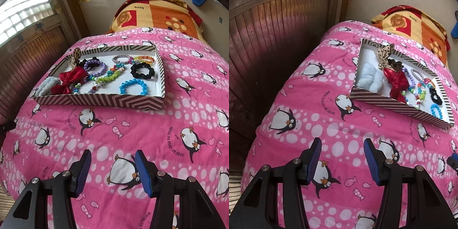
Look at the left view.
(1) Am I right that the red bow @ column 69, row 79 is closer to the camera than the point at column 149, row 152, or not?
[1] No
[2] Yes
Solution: [1] No
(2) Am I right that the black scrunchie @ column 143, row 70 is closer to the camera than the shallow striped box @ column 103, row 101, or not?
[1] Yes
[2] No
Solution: [2] No
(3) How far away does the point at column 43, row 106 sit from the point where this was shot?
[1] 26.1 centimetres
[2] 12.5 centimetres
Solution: [1] 26.1 centimetres
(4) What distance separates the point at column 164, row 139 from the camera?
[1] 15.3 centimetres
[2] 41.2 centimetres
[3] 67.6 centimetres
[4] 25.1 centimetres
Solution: [1] 15.3 centimetres
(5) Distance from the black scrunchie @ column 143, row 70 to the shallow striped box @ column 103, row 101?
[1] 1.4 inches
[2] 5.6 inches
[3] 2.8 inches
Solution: [2] 5.6 inches
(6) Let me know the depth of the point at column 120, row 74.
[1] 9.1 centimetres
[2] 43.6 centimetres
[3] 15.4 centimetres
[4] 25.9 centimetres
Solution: [4] 25.9 centimetres
